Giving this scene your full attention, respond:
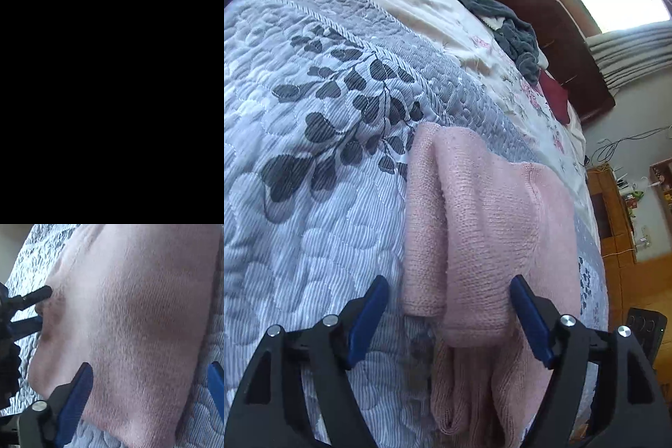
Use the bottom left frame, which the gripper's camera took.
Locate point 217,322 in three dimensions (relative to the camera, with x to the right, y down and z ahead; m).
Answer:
(0.093, -0.010, 0.164)

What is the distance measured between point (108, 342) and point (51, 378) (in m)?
0.109

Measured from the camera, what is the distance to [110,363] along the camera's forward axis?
0.168 m

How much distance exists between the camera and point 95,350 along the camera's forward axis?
178 mm

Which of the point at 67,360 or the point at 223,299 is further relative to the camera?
the point at 67,360

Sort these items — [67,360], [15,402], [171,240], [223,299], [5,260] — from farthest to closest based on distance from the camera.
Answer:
1. [5,260]
2. [15,402]
3. [67,360]
4. [223,299]
5. [171,240]

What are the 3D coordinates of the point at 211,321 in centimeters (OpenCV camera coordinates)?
(9.0, -1.2, 16.8)

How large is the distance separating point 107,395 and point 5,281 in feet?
4.349

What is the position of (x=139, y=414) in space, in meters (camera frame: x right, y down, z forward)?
(0.019, 0.063, 0.153)

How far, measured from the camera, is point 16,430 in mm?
77

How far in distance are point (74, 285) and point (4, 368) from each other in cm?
18.5

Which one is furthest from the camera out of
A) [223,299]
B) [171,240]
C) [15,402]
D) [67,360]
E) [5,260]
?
[5,260]

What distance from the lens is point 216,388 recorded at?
0.320 ft

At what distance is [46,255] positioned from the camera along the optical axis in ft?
1.667

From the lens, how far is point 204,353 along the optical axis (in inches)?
6.45

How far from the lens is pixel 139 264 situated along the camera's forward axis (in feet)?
0.482

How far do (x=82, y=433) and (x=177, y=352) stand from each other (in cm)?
15.7

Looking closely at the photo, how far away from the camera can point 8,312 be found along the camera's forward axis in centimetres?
25.5

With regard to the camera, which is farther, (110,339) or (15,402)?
(15,402)

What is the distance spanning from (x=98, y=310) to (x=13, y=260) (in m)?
1.310

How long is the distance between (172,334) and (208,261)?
0.073 metres

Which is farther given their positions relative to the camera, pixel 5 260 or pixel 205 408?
pixel 5 260

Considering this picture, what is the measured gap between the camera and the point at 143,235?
14.6 centimetres
